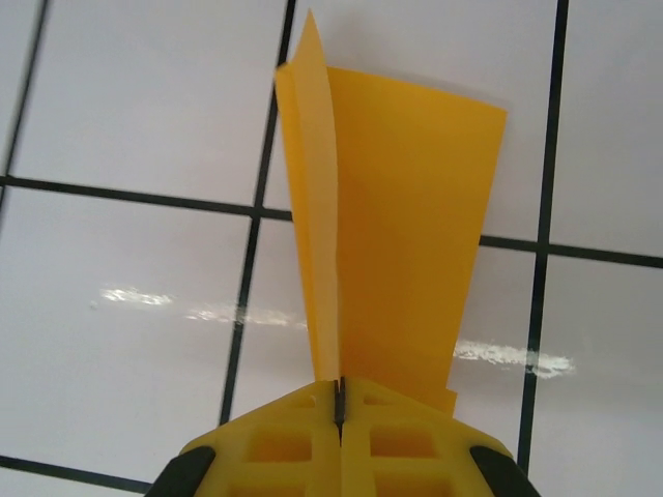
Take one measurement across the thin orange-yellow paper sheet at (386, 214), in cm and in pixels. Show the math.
Actual size ≈ 6.7 cm
Opposite edges: (291, 197), (479, 231)
Apparent size = √((479 − 291)² + (231 − 197)²) = 191 px
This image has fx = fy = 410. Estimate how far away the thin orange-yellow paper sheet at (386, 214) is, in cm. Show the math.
Distance = focal length × actual size ÷ apparent size = 410 × 6.7 ÷ 191 = 14.4 cm
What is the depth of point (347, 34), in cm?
15.2
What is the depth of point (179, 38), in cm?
15.7
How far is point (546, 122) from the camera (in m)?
0.143
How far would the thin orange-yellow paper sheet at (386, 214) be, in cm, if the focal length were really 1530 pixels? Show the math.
Distance = focal length × actual size ÷ apparent size = 1530 × 6.7 ÷ 191 = 53.7 cm
